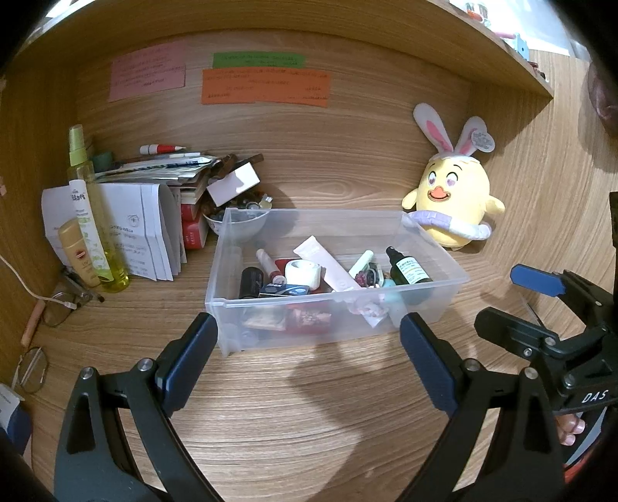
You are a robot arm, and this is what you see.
Prompt: camera to the spot at pixel (228, 164) distance pls
(A) 1.188 metres
(B) 0.598 metres
(C) 0.301 metres
(D) 0.151 metres
Response: (C) 0.301 metres

Prompt: I want the one farther from the camera, the wooden desk located at (309, 406) or the spot at pixel (463, 345).
(A) the wooden desk located at (309, 406)
(B) the spot at pixel (463, 345)
Response: (B) the spot at pixel (463, 345)

Prompt: What's the distance from my viewpoint to the yellow plush chick located at (452, 201)?
(A) 0.196 metres
(B) 0.341 metres
(C) 0.113 metres
Response: (B) 0.341 metres

Prompt: Estimate the camera's range to the spot at pixel (121, 284).
(A) 0.244 metres
(B) 0.467 metres
Response: (A) 0.244 metres

